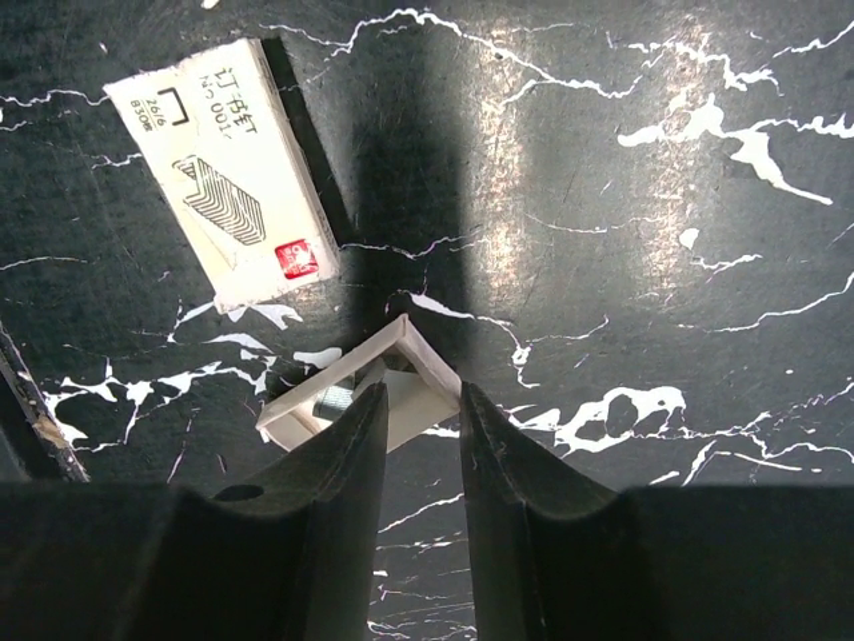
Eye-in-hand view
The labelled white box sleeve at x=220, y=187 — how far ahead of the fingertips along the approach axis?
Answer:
15 mm
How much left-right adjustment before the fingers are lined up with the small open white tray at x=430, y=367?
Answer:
2 mm to the right
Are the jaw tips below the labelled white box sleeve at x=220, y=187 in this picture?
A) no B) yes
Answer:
B
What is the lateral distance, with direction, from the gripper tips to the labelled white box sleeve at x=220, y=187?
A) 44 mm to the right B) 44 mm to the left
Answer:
B
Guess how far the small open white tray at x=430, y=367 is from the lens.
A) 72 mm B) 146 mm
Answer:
B
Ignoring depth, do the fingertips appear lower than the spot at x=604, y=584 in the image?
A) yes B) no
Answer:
B
